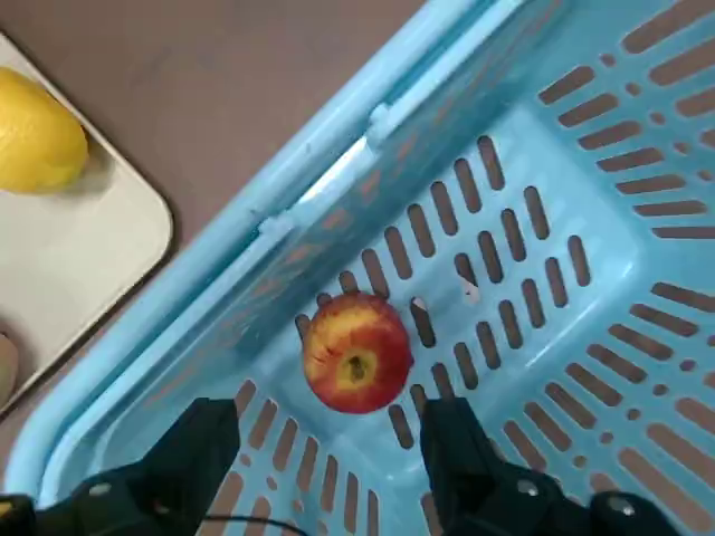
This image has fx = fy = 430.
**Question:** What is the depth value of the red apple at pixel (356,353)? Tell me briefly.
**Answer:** The range from the camera to the red apple at pixel (356,353) is 247 mm.

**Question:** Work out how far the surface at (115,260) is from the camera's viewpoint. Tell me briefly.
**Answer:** In camera coordinates, the surface at (115,260) has a depth of 292 mm.

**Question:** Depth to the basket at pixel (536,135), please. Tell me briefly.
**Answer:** The basket at pixel (536,135) is at a depth of 287 mm.

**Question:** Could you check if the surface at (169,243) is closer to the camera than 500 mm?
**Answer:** yes

